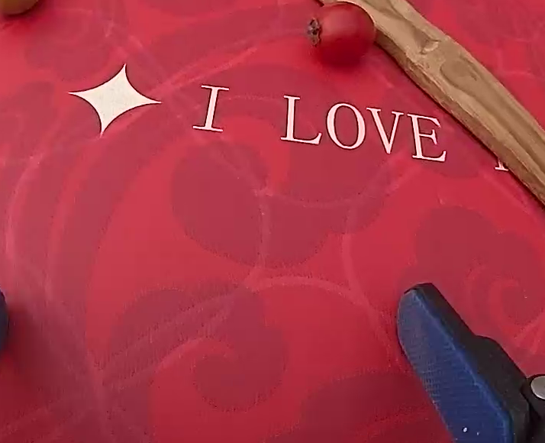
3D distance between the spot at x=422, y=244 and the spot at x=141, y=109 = 94 millimetres.
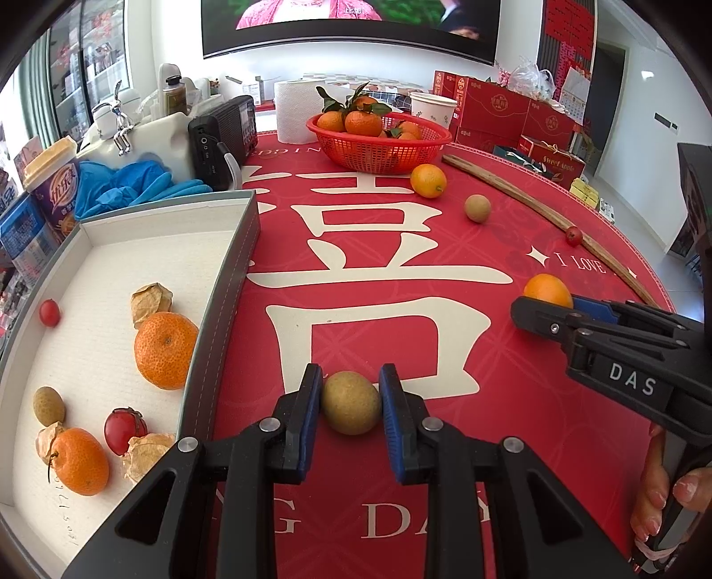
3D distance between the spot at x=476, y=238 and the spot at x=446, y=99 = 282 millimetres.
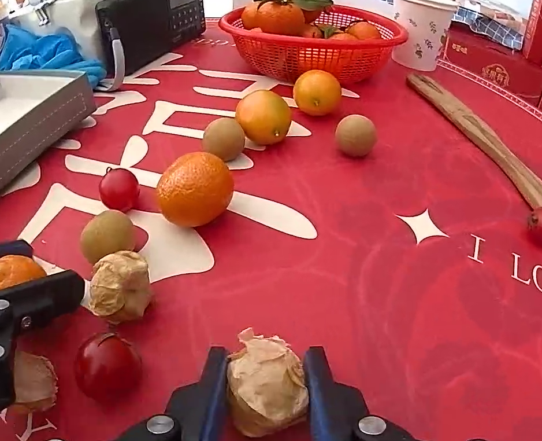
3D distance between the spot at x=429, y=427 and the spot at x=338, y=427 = 55 millimetres.
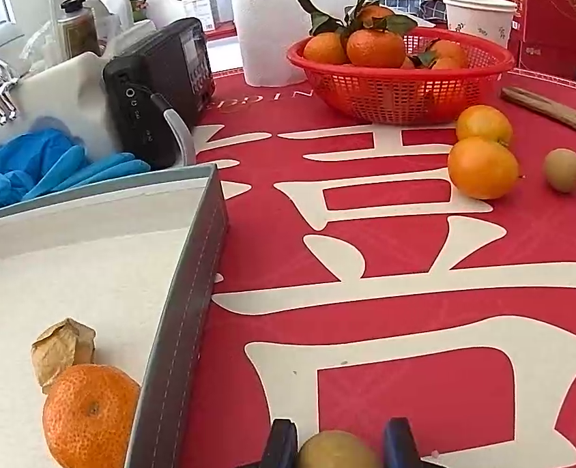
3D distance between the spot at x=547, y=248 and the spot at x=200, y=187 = 162 millimetres.
